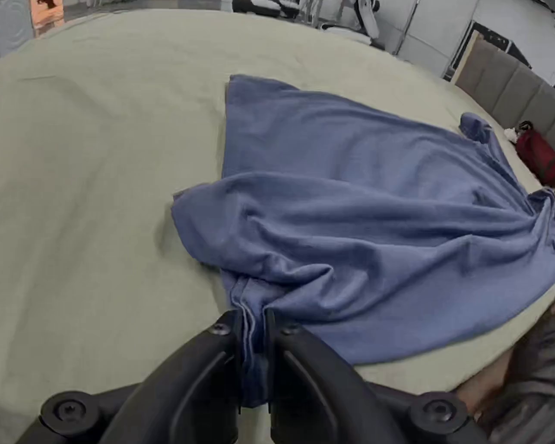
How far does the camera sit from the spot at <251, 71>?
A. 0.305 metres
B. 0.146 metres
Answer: A. 0.305 metres
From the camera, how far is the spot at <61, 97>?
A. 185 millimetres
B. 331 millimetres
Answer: A. 185 millimetres
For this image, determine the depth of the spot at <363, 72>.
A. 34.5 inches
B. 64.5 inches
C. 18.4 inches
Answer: C. 18.4 inches
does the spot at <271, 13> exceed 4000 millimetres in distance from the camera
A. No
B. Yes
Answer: A. No
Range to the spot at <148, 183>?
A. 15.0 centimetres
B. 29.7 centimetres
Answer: A. 15.0 centimetres
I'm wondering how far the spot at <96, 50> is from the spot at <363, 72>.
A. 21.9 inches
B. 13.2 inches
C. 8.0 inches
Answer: A. 21.9 inches
